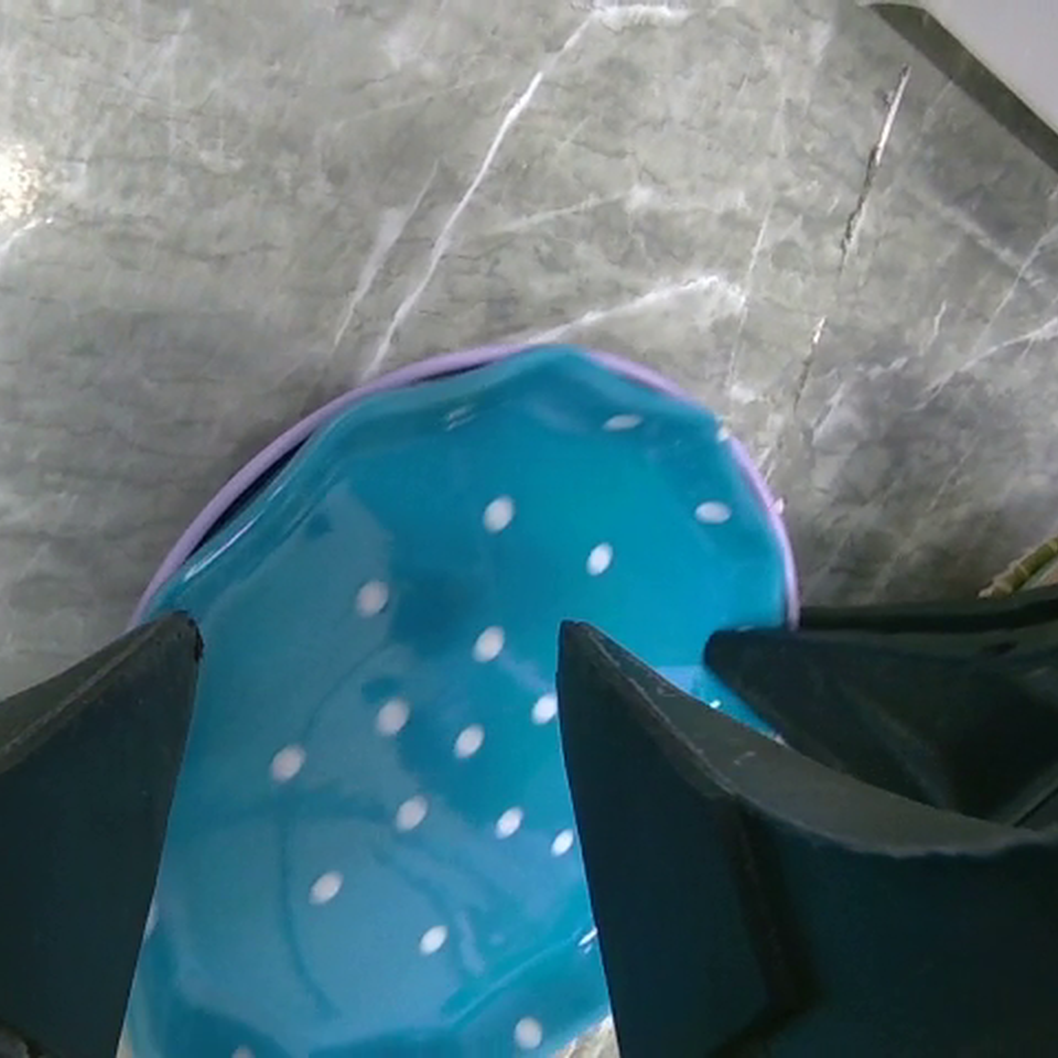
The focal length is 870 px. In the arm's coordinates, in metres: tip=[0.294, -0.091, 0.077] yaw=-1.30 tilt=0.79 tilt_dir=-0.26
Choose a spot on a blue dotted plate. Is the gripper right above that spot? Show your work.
Blue dotted plate: at (373, 891)
Going straight down, the gripper lands at: (303, 582)
Gap right in the image ≈ 0.019 m
Gap up in the image ≈ -0.084 m
Image right, in the arm's axes = (cos(yaw), sin(yaw)) = (cos(-1.30), sin(-1.30)) = (0.267, -0.964)
Image up, in the arm's axes = (-sin(yaw), cos(yaw)) = (0.964, 0.267)
Move = gap right × image right + gap up × image up = 0.019 × (0.267, -0.964) + (-0.084) × (0.964, 0.267) = (-0.076, -0.041) m
Goal = tip + move = (0.294, -0.091) + (-0.076, -0.041) = (0.218, -0.132) m
Distance to move = √((-0.076)² + (-0.041)²) = 0.086 m
Lined up (within 0.02 m)? 0.086 ≥ 0.02, so no
